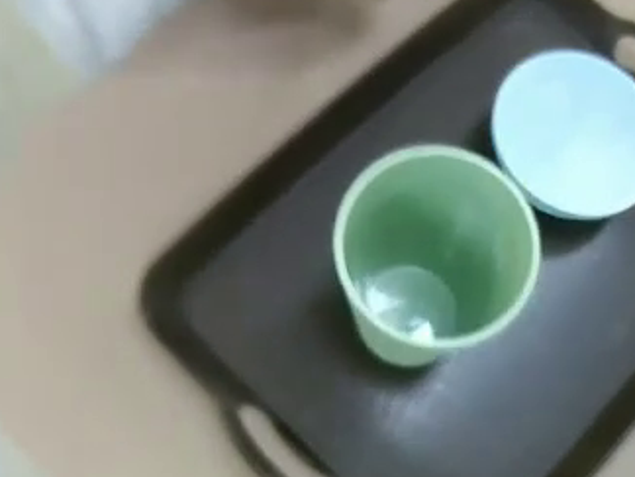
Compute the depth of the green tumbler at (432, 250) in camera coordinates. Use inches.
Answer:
16.3 inches
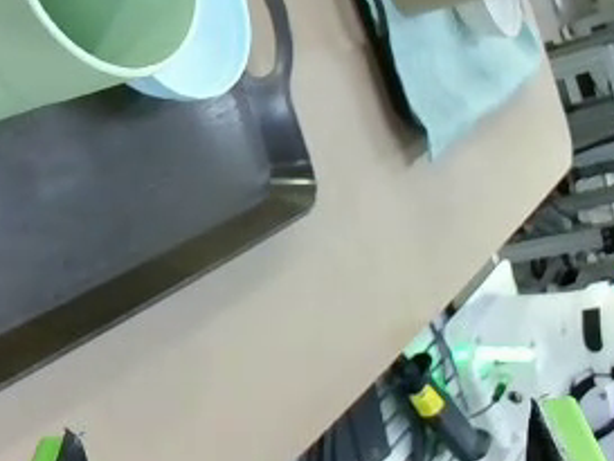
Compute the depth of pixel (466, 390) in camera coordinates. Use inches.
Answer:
41.4 inches
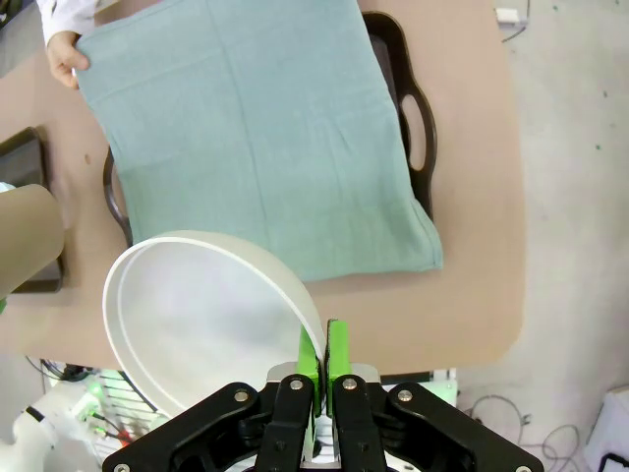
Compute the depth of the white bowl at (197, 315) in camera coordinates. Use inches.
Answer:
6.5 inches
